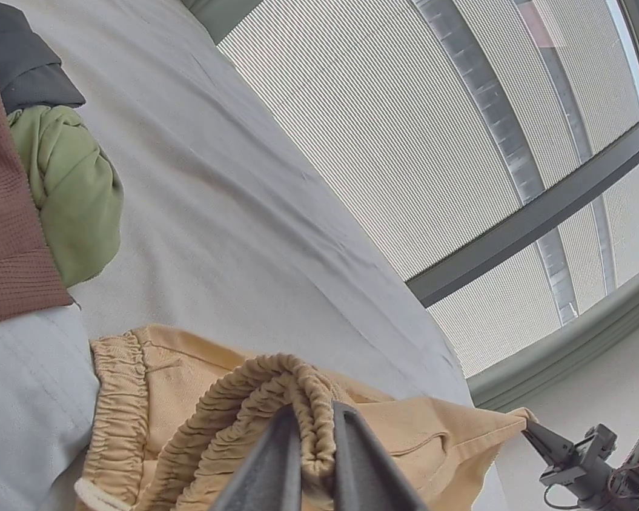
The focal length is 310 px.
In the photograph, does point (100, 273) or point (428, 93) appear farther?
point (428, 93)

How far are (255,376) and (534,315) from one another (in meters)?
1.886

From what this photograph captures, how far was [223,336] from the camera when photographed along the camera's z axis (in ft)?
0.884

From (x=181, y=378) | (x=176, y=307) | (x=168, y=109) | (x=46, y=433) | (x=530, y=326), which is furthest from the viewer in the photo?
(x=530, y=326)

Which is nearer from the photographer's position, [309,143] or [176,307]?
[176,307]

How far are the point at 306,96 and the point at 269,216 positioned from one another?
2.576 feet

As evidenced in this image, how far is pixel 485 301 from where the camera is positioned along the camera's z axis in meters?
1.463

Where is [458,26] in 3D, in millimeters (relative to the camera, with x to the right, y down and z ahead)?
(520, -839, 941)

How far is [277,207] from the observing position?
53.0 centimetres

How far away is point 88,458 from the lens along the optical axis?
11.1cm

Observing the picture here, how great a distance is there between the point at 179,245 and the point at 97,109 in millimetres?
168

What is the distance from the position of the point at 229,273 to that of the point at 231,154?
251mm

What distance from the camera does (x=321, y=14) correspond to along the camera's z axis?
0.918 m

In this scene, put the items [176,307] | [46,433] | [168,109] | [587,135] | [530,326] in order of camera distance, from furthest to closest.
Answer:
[530,326] → [587,135] → [168,109] → [176,307] → [46,433]

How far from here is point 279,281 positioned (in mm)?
405

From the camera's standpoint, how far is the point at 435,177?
1248mm

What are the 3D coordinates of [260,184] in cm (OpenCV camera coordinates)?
(-10.1, -12.1, 52.5)

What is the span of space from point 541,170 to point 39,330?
166.4 cm

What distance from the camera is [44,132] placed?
14.7 cm

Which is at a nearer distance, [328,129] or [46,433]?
[46,433]

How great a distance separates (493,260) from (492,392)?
85.8cm

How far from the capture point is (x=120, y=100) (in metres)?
0.292

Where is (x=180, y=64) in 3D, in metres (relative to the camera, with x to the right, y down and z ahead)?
(-0.264, -0.364, 0.507)
